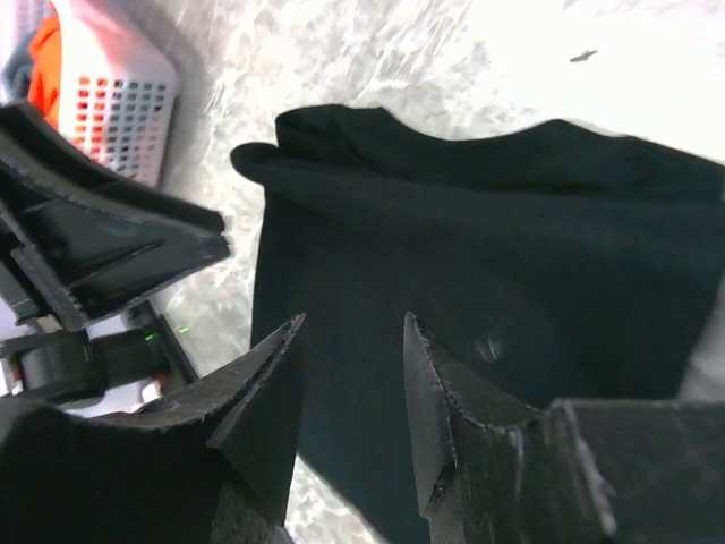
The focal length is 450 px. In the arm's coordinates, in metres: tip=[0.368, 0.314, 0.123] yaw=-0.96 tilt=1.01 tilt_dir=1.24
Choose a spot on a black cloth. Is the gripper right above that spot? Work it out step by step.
Black cloth: pixel (557, 248)
Spot straight below the gripper: (502, 289)
Offset right in the image ~ 0.029 m
Offset up in the image ~ 0.022 m
Image right, in the arm's axes = (cos(yaw), sin(yaw)) = (cos(-0.96), sin(-0.96)) = (0.574, -0.819)
Image up, in the arm's axes = (-sin(yaw), cos(yaw)) = (0.819, 0.574)
Move = offset right * image right + offset up * image up = 0.029 * (0.574, -0.819) + 0.022 * (0.819, 0.574) = (0.035, -0.011) m
New position = tip + move = (0.368, 0.314) + (0.035, -0.011) = (0.403, 0.303) m
Length of the move = sqrt(0.035**2 + (-0.011)**2) = 0.037 m
Lined up (within 0.02 m)? 0.037 >= 0.02, so no
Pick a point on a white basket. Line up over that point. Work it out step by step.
White basket: pixel (119, 85)
Spot straight below the gripper: (502, 289)
Offset right in the image ~ -0.336 m
Offset up in the image ~ 0.151 m
Image right, in the arm's axes = (cos(yaw), sin(yaw)) = (cos(-0.96), sin(-0.96)) = (0.574, -0.819)
Image up, in the arm's axes = (-sin(yaw), cos(yaw)) = (0.819, 0.574)
Move = offset right * image right + offset up * image up = -0.336 * (0.574, -0.819) + 0.151 * (0.819, 0.574) = (-0.069, 0.362) m
New position = tip + move = (0.368, 0.314) + (-0.069, 0.362) = (0.299, 0.676) m
Length of the move = sqrt((-0.069)**2 + 0.362**2) = 0.369 m
Lined up before the move (within 0.02 m)? 0.369 >= 0.02, so no
